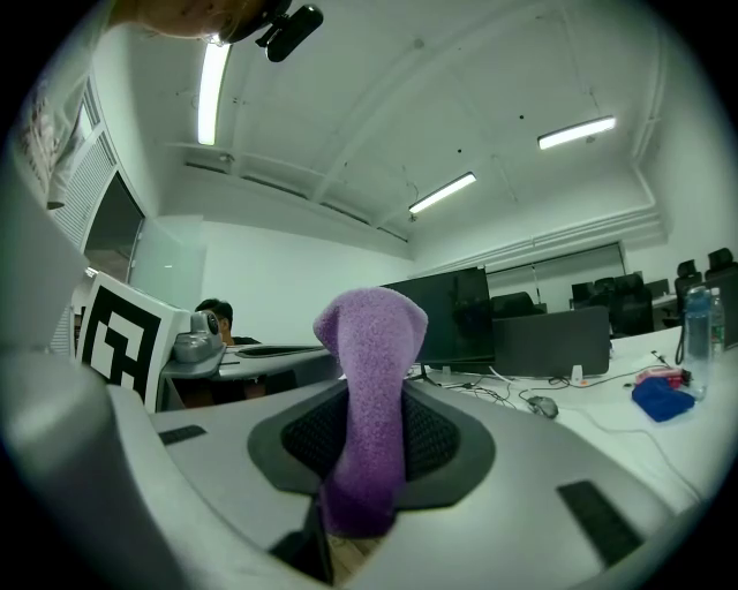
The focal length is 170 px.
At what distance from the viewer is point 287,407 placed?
2.44 inches

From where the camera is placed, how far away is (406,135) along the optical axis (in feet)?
6.250

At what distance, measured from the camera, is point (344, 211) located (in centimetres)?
343.1

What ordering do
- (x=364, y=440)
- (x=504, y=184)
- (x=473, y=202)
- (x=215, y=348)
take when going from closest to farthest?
(x=364, y=440)
(x=215, y=348)
(x=504, y=184)
(x=473, y=202)

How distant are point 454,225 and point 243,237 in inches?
155.95

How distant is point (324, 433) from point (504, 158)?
356.7cm

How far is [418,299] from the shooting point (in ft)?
2.284

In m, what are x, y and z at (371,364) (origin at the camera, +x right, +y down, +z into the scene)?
(-0.001, 0.039, 0.095)

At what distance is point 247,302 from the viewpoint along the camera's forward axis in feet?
6.672

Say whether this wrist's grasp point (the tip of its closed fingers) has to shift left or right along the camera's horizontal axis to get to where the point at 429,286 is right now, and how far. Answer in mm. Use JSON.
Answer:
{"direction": "right", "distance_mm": 229}

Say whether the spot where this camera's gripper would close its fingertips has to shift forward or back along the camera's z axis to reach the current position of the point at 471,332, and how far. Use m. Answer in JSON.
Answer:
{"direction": "forward", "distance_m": 0.471}

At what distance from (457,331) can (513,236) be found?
315.9 cm

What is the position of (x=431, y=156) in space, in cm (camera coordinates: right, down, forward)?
(91.3, -218.6, 222.5)

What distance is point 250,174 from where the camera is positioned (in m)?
2.292

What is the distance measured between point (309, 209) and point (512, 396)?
11.832 feet

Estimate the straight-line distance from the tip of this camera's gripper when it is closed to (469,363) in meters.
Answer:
0.620

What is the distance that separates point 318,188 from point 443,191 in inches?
81.90

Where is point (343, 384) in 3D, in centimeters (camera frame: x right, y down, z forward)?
(-1.8, 5.4, 9.8)

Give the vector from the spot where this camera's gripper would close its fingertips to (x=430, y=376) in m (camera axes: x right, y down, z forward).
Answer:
(0.285, 0.340, 0.675)

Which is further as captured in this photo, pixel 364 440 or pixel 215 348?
pixel 215 348

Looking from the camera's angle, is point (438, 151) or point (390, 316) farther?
point (438, 151)

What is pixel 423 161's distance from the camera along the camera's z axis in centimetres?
235.3

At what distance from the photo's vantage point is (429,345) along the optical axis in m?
0.664

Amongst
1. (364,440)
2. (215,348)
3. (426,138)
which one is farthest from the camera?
(426,138)

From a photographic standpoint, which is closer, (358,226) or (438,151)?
(438,151)

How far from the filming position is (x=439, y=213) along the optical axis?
140.64 inches

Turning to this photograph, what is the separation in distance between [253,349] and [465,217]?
4087 mm
